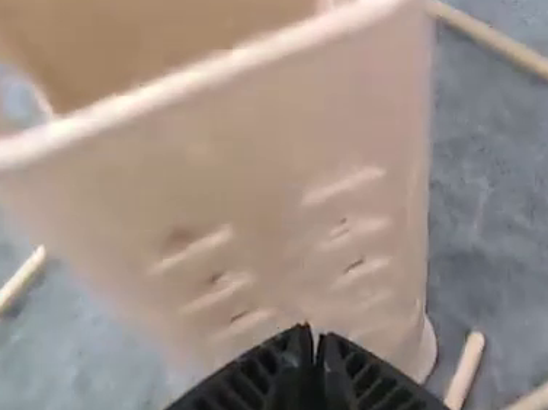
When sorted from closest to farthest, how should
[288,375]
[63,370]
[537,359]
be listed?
[288,375] → [537,359] → [63,370]

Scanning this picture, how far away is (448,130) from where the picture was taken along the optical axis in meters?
0.268

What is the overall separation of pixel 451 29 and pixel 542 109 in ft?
0.196

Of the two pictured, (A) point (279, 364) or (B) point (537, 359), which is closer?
(A) point (279, 364)

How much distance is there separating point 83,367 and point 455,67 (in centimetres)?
19.3

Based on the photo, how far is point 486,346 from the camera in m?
0.218

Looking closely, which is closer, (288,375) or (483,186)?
(288,375)

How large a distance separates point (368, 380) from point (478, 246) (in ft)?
0.463

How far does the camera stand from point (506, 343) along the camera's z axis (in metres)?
0.217

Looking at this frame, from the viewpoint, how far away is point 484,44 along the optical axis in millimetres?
287

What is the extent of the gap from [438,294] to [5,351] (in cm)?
16.4

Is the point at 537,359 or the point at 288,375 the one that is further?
the point at 537,359

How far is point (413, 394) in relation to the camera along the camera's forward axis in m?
0.103

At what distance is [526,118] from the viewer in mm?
262

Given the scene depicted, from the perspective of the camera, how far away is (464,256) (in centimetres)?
23.8

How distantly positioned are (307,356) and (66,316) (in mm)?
165

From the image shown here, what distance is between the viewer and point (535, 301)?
0.222 meters

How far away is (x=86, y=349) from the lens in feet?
0.824

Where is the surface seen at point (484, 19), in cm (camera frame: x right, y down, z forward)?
(9.5, -8.4, 29.5)

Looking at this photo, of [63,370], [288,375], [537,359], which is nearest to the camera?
[288,375]

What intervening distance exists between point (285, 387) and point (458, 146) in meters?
0.176

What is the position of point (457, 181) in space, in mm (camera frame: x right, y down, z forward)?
(72, -10, 255)

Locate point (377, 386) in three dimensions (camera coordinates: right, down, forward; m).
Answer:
(0.017, 0.030, 0.106)
